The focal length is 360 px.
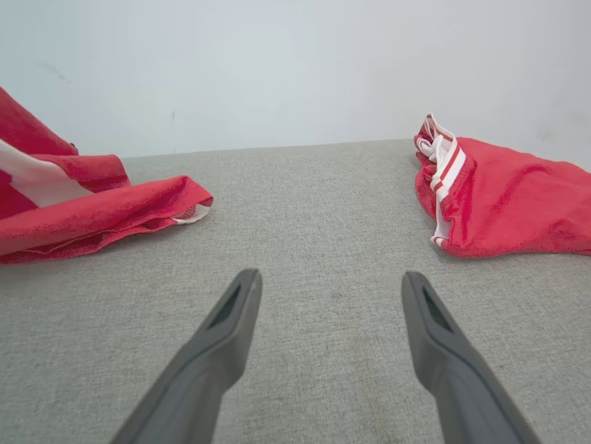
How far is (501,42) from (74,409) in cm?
75.9

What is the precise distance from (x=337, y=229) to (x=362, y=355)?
111 millimetres

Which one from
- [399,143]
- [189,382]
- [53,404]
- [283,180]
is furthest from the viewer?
[399,143]

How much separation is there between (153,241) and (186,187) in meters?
0.049

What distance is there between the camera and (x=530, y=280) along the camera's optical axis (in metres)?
0.229

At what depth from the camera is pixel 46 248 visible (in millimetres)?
254

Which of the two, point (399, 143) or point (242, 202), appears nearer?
point (242, 202)

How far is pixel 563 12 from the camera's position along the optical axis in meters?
0.590

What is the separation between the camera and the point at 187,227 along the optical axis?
28.3cm

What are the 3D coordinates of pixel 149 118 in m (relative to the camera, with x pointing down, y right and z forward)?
(-0.172, -0.242, 0.630)

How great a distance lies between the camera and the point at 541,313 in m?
0.207

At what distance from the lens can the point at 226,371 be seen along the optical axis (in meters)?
0.081

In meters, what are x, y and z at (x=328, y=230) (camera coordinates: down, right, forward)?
(0.007, 0.025, 0.277)

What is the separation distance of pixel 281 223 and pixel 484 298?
0.510ft

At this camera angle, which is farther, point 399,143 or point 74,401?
point 399,143

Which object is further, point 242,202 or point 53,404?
point 242,202

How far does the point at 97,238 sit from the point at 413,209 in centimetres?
24.1

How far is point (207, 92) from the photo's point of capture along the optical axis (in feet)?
2.021

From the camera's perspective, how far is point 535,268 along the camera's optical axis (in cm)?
23.9

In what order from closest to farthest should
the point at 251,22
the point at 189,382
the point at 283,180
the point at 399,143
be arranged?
the point at 189,382
the point at 283,180
the point at 399,143
the point at 251,22

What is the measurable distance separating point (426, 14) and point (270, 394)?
62.6cm

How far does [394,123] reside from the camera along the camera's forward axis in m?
0.669

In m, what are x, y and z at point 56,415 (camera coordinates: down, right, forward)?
(0.089, -0.110, 0.172)
